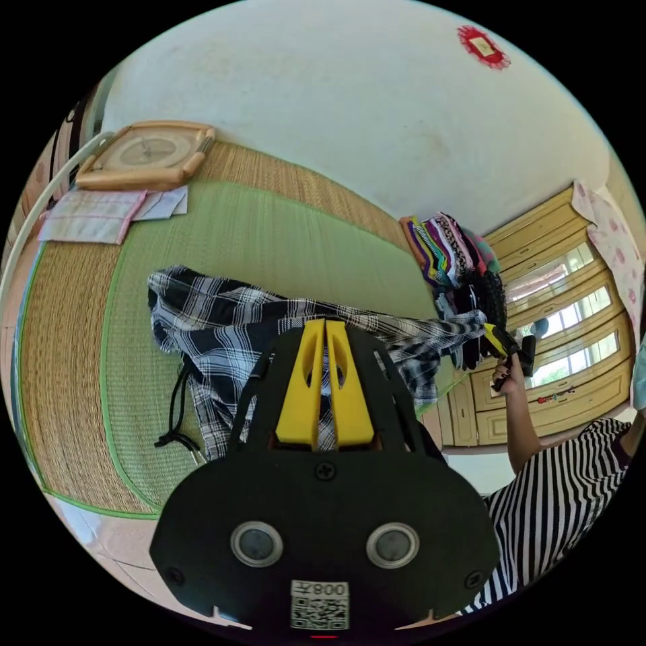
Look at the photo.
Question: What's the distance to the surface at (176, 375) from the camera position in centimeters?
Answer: About 18.8 cm

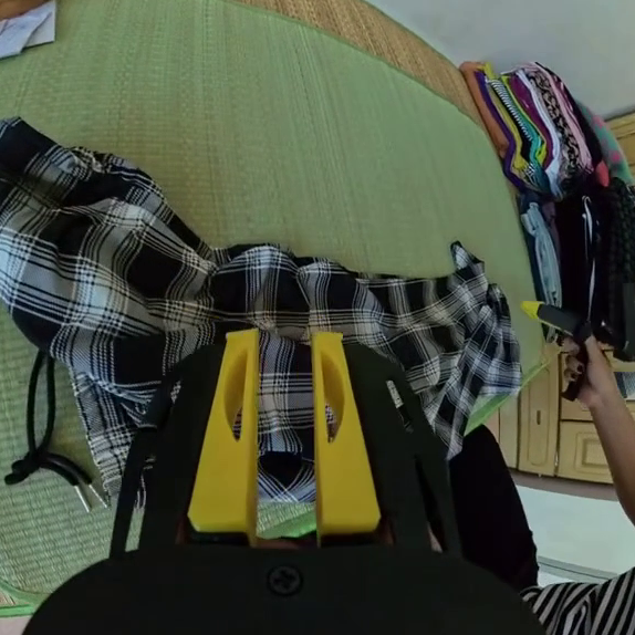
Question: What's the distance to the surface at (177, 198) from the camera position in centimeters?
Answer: About 20.8 cm

